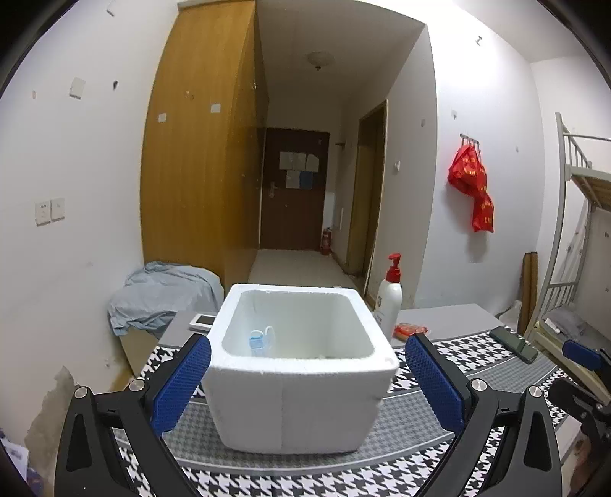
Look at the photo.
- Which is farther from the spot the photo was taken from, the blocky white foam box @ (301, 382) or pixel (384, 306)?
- pixel (384, 306)
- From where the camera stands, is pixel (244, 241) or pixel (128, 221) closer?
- pixel (128, 221)
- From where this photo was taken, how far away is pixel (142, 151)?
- roughly 1.09 meters
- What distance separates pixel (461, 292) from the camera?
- roughly 1.54 meters
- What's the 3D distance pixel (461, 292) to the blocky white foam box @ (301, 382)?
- roughly 1.82 meters
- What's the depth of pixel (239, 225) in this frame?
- roughly 1.91 meters
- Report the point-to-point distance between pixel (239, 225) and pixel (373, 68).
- roughly 2.28 meters
